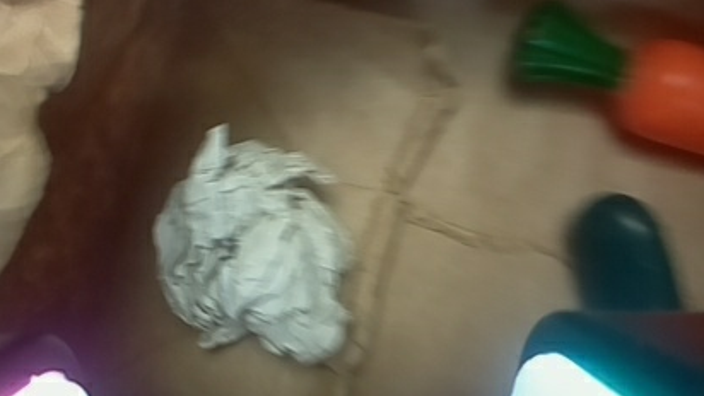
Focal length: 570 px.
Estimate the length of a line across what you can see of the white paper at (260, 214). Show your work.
Actual span ≈ 5.6 cm
Edge pixels: (241, 338), (271, 146)
Span in the image = sqrt((271 - 241)^2 + (338 - 146)^2) = 194 px
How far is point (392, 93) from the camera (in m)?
0.175
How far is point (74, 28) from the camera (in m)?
0.080
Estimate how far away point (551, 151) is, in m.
0.170
